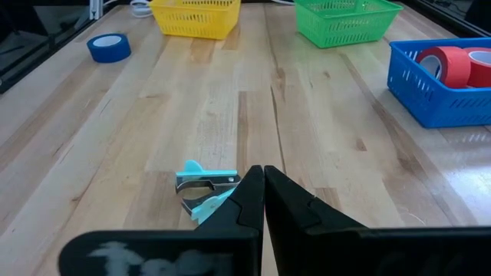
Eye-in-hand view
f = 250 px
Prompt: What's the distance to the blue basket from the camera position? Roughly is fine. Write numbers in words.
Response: ten inches

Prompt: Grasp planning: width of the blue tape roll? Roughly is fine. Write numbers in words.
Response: two inches

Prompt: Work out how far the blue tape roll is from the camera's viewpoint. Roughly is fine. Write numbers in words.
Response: fifteen inches

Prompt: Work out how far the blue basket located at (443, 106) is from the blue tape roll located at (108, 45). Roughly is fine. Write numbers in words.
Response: eighteen inches

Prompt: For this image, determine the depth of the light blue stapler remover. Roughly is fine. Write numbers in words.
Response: eight inches

